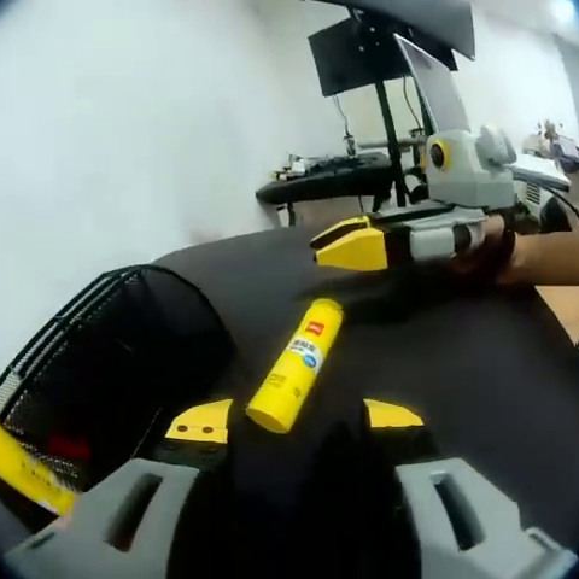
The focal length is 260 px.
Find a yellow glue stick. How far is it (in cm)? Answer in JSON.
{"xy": [276, 403], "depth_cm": 13.9}
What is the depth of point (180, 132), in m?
0.674
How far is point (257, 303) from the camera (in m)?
0.288
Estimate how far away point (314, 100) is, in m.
1.834
